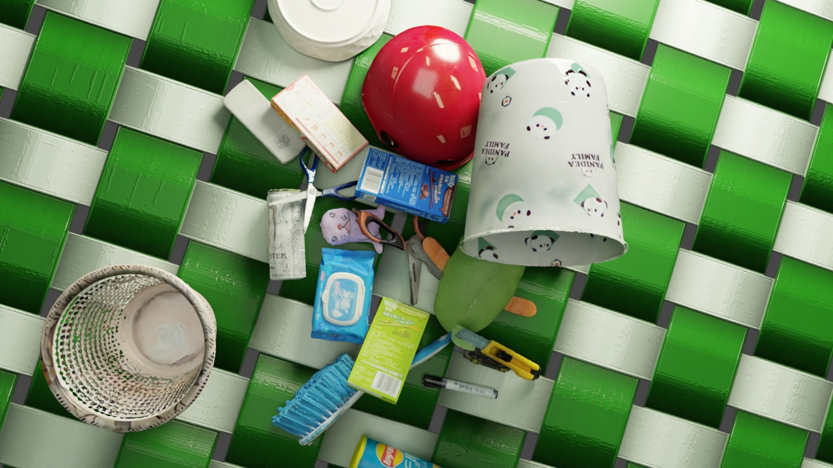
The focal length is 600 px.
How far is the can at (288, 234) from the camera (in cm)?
97.6
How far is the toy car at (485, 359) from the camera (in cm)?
101.3
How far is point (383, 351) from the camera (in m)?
0.955
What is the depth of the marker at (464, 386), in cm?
101.7
